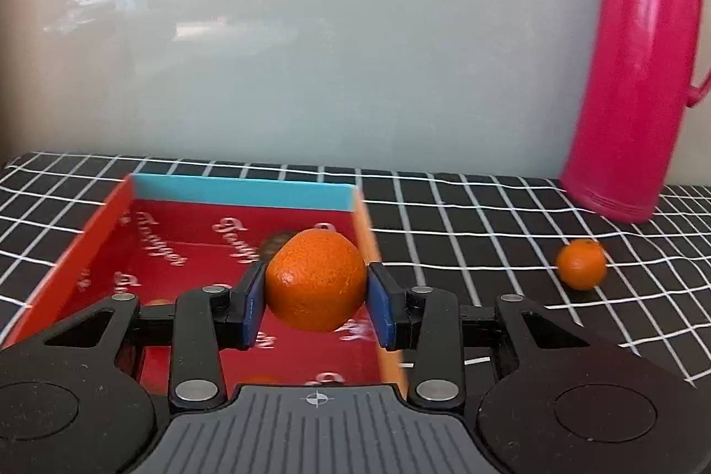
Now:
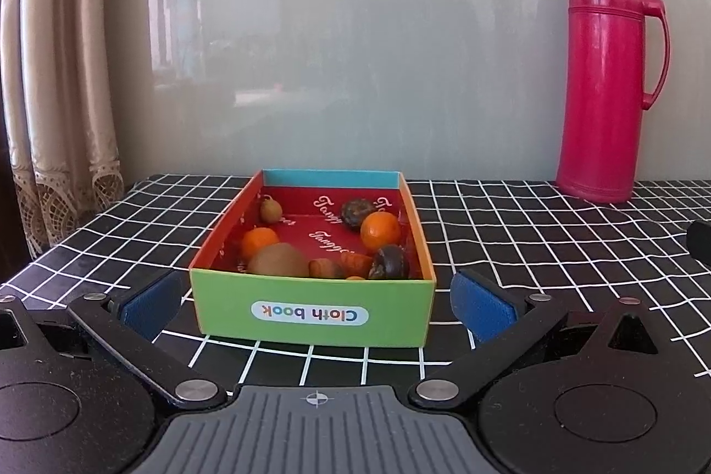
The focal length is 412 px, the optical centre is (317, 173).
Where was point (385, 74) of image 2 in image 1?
[338, 17]
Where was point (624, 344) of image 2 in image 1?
on the gripper
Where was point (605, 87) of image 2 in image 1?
[648, 71]
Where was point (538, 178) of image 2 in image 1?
[539, 174]
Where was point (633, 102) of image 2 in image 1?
[678, 95]
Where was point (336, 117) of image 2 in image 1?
[263, 75]
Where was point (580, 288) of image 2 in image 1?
hidden
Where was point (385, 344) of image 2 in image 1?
out of view
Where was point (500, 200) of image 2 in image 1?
[495, 213]
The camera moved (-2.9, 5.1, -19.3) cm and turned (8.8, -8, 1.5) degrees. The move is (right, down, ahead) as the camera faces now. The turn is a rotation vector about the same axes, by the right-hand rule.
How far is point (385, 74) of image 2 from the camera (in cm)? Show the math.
Match in image 1: (338, 17)
Lens distortion: too large to triangulate
Depth ≈ 62.0 cm
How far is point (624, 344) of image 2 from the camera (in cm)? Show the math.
Match in image 1: it moves with the camera, so can't triangulate
Depth ≈ 7.1 cm
